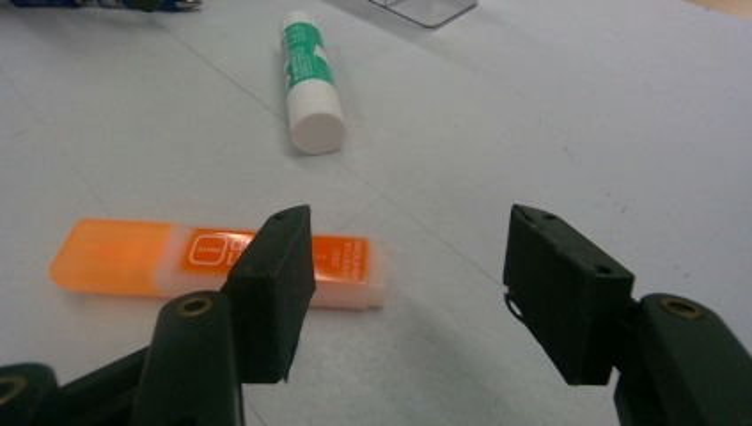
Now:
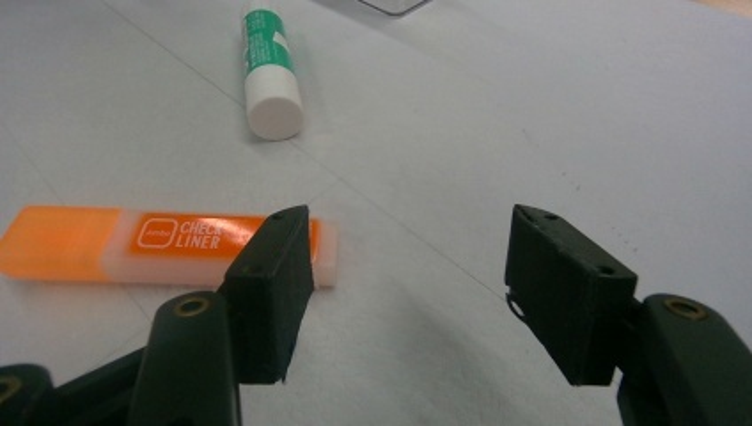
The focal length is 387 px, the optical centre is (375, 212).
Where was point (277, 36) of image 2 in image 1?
[317, 49]
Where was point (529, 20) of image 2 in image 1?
[566, 33]
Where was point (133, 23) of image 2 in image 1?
[172, 34]
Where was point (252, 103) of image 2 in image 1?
[296, 118]
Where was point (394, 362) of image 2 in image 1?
[445, 387]
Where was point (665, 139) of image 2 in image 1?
[714, 158]
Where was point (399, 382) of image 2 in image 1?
[451, 407]
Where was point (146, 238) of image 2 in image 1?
[197, 255]
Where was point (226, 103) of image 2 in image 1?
[265, 116]
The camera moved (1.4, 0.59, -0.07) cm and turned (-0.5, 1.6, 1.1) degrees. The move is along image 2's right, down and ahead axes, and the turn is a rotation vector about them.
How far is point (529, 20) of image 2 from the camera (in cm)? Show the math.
In image 1: (566, 33)
Lens distortion: small
With the camera's turn undone = (566, 33) rotated by (0.5, -1.6, -1.1) degrees = (550, 28)
Disparity in x = 550 - 529 = 21 px
Pixels from centre = 550 - 375 = 175 px
Depth = (focal length * move right - pixels from centre * move ahead) / disparity = (387 * 1.4 - 175 * (-0.07)) / 21 = (541.8 - (-12.25)) / 21 = 554.05 / 21 = 26.4 cm
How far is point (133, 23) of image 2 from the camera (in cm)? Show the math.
In image 1: (172, 34)
Lens distortion: small
With the camera's turn undone = (172, 34) rotated by (0.5, -1.6, -1.1) degrees = (154, 31)
Disparity in x = 154 - 133 = 21 px
Pixels from centre = 154 - 375 = -221 px
Depth = (focal length * move right - pixels from centre * move ahead) / disparity = (387 * 1.4 - (-221) * (-0.07)) / 21 = (541.8 - 15.47) / 21 = 526.33 / 21 = 25.1 cm
